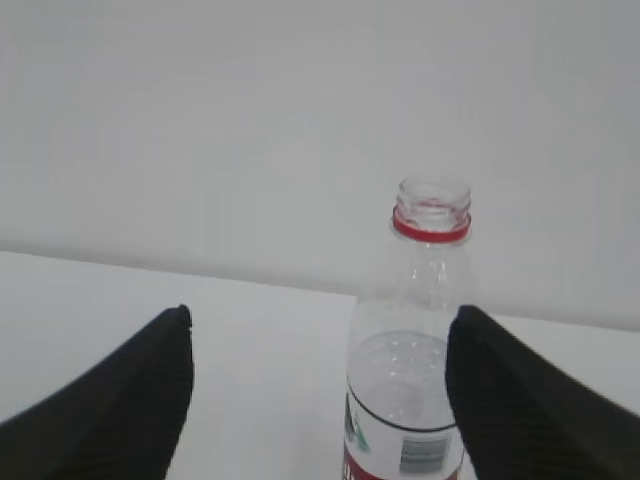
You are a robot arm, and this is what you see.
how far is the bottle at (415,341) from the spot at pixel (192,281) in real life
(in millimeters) The distance is about 367 millimeters.
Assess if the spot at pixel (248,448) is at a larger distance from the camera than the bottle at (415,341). yep
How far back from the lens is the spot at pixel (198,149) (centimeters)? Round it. Roughly 47 centimeters from the viewpoint.
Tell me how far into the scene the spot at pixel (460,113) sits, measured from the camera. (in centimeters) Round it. Around 41 centimeters.
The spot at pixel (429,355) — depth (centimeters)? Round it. 21 centimeters from the camera.
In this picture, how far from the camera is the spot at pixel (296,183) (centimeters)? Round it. That's 47 centimeters.
